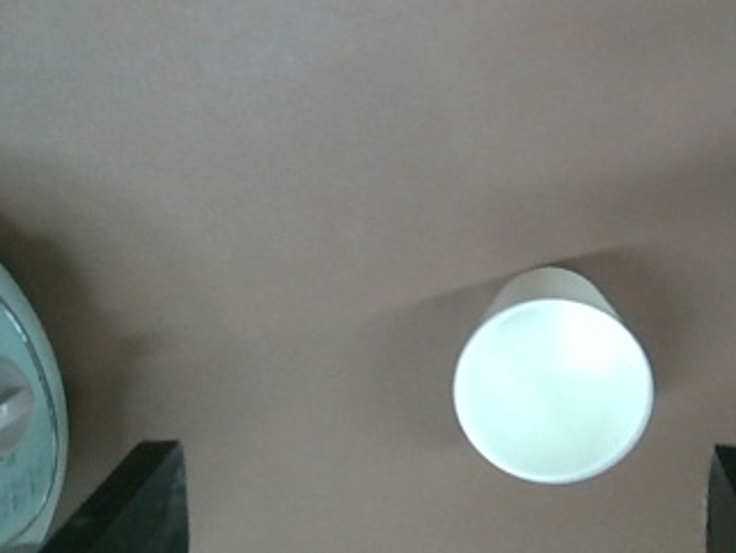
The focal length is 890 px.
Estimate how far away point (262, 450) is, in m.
0.447
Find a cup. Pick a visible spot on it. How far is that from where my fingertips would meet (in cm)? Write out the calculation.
Where the fingertips would meet: at (446, 493), depth ≈ 16.4 cm
Cup: at (553, 377), depth ≈ 35.4 cm
Ahead = object depth - fingertip depth = 35.4 - 16.4 = 19.0 cm
Right of the fingertips ≈ 3.1 cm
Down from the fingertips ≈ 2.5 cm
Total distance = √(ahead² + right² + down²) = √(19.0² + 3.1² + 2.5²) = 19.4 cm
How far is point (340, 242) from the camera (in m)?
0.429
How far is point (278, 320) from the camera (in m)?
0.436
